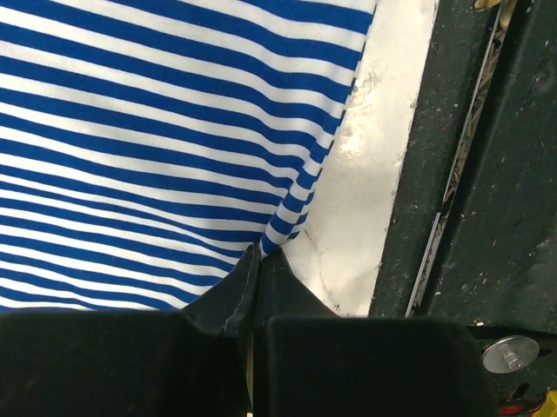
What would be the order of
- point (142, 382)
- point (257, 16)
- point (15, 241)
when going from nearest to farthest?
point (142, 382)
point (257, 16)
point (15, 241)

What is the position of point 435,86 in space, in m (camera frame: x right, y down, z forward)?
(0.061, -0.050, 0.134)

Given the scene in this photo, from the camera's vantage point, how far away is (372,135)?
126mm

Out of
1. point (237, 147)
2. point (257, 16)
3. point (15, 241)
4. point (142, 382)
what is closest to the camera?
point (142, 382)

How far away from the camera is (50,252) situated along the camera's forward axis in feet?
0.485

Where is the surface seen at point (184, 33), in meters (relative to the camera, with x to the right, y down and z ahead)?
(-0.029, -0.055, 0.103)

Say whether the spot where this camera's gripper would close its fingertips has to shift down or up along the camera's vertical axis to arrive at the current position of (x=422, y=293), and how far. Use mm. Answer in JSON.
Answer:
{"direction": "down", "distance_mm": 24}

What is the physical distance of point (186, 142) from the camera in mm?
121

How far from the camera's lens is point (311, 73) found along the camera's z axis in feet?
0.358

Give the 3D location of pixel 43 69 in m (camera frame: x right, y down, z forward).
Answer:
(-0.077, -0.046, 0.109)

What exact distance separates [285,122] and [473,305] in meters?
0.138

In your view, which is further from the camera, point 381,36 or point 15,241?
point 15,241

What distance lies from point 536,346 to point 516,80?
14.8 centimetres

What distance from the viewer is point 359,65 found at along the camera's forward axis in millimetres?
113

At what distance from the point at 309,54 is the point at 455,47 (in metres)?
0.061

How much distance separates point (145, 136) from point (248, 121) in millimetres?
37

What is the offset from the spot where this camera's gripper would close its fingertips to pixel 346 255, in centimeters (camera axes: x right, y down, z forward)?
(3.6, 0.1, 0.6)

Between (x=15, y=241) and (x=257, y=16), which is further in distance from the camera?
(x=15, y=241)

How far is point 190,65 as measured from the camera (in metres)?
0.108

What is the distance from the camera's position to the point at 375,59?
113 mm

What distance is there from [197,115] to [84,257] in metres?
0.085

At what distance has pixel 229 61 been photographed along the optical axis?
10.7 cm

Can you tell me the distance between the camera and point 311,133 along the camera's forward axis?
120mm

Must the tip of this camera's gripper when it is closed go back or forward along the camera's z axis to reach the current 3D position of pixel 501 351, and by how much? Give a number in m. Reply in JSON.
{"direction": "forward", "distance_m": 0.037}

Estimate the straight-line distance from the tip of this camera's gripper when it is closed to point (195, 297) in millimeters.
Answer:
41

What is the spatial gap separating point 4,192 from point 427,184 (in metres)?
0.178
